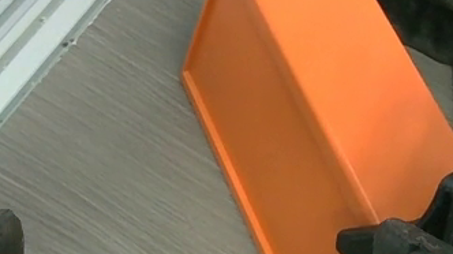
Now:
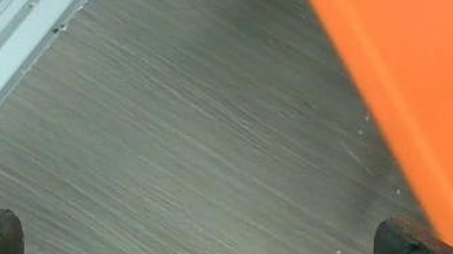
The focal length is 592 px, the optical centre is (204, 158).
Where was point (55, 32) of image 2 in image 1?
[65, 45]
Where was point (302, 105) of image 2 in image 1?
hidden
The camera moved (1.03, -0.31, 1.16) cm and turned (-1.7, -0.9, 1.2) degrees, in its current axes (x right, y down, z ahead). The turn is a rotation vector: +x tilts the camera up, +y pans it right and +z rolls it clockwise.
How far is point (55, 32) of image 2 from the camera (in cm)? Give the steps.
Match in image 1: (65, 45)
Lens distortion: small
With the camera's turn undone = (65, 45) rotated by (1.7, 0.9, -1.2) degrees = (71, 30)
Shift in x = 71 - 55 = 16 px
Pixels from centre = 71 - 204 = -133 px
Depth = (focal length * move right - pixels from centre * move ahead) / shift = (592 * 1.03 - (-133) * 1.16) / 16 = (609.76 - (-154.28)) / 16 = 764.04 / 16 = 47.8 cm
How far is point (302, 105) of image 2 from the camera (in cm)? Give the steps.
Match in image 1: hidden, so can't triangulate
Depth by eye ≈ 47.3 cm
